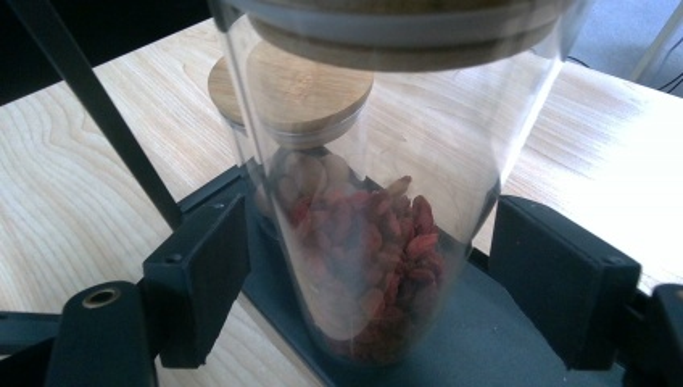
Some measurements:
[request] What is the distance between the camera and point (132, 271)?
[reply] 20.6 centimeters
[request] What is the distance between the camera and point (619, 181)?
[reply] 23.5 centimeters
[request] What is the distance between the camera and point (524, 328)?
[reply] 16.0 centimeters
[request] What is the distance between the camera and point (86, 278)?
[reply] 20.5 centimeters
